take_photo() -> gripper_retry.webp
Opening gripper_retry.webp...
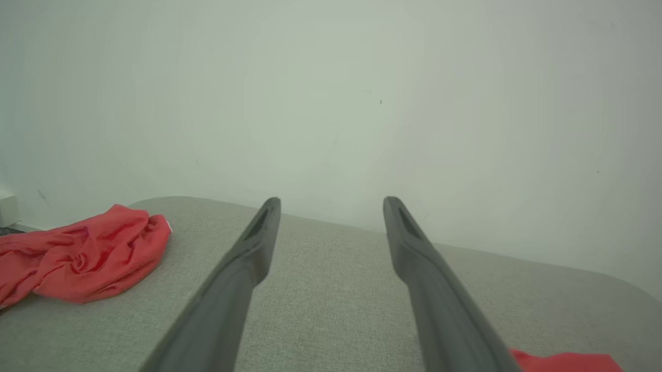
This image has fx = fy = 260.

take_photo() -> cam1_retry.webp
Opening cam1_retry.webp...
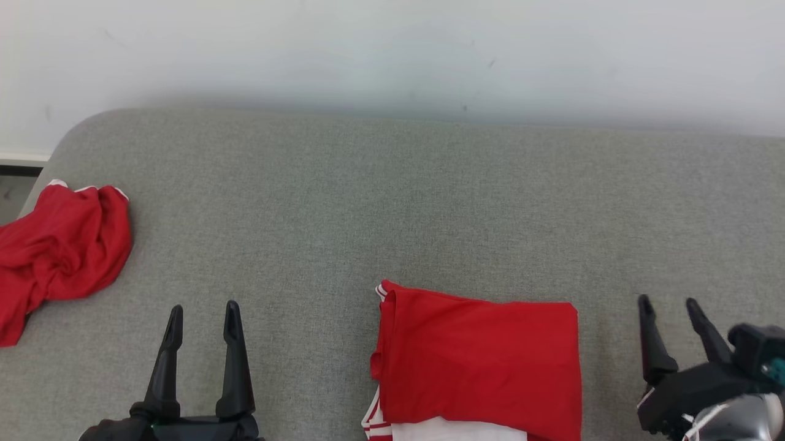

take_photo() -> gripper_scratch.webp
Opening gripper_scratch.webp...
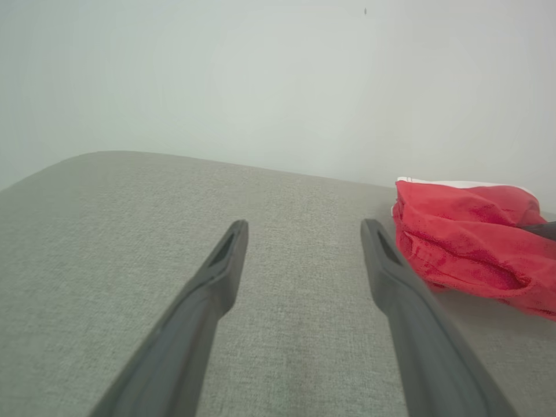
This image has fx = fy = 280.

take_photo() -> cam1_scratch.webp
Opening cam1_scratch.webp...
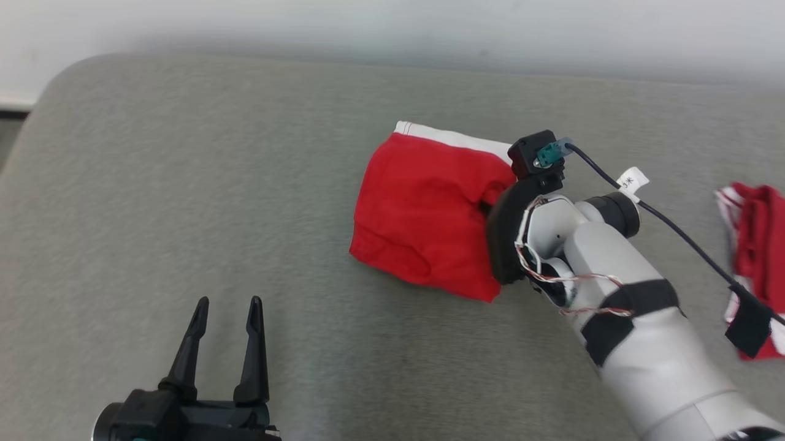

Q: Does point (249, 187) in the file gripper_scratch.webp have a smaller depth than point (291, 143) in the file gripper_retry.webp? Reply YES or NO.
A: YES
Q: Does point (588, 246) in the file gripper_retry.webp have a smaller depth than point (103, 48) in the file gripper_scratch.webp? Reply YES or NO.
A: NO
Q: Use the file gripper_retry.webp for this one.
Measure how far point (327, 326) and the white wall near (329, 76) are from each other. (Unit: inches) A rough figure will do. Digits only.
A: 20
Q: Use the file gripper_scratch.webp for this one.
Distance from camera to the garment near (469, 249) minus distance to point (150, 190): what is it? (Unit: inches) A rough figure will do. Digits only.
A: -5
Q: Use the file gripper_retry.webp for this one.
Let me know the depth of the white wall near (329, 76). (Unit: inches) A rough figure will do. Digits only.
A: 22
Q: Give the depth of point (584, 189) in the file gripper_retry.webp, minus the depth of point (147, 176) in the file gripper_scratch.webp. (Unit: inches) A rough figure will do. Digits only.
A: 9
